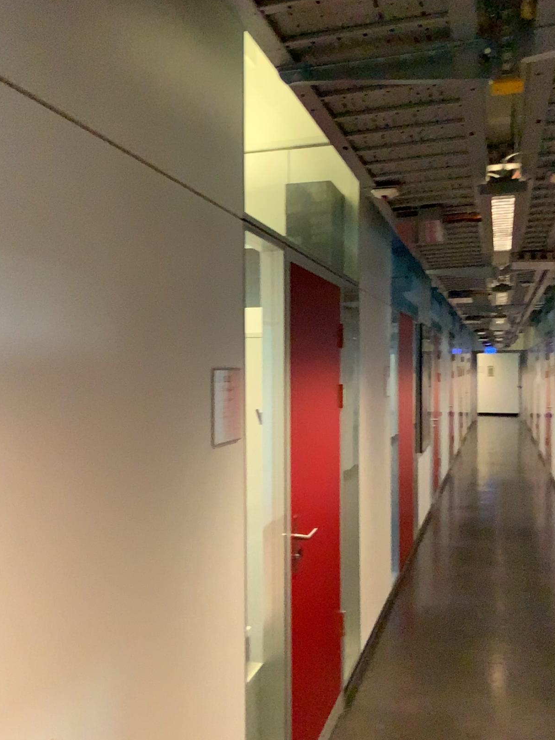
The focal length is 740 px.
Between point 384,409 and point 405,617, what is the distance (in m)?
1.41

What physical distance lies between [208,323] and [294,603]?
1.53 m

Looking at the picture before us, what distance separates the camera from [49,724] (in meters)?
1.26

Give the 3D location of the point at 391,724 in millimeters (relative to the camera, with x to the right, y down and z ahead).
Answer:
(540, 1681, 3483)

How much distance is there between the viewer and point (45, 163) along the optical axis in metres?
1.27

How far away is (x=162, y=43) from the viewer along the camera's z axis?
5.70 ft

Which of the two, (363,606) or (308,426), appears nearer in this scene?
(308,426)

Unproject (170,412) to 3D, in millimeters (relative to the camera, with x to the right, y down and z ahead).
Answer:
(-261, 105, 1784)

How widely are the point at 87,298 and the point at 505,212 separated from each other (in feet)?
6.79

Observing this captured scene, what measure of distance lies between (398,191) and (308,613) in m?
1.83

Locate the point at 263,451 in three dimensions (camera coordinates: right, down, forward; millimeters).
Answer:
(-51, 296, 2678)

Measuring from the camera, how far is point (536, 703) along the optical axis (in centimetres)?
370

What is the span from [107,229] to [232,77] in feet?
3.16

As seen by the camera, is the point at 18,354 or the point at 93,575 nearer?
the point at 18,354

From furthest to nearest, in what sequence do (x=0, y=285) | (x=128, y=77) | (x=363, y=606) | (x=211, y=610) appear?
(x=363, y=606) → (x=211, y=610) → (x=128, y=77) → (x=0, y=285)

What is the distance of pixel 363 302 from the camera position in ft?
15.0

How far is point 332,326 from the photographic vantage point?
11.5ft

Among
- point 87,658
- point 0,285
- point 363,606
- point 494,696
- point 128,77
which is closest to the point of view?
point 0,285

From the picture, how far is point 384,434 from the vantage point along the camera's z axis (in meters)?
4.98

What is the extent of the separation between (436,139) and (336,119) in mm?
385

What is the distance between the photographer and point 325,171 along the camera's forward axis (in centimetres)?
439

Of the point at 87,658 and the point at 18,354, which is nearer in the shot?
the point at 18,354

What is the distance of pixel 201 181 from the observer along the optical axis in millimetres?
1991
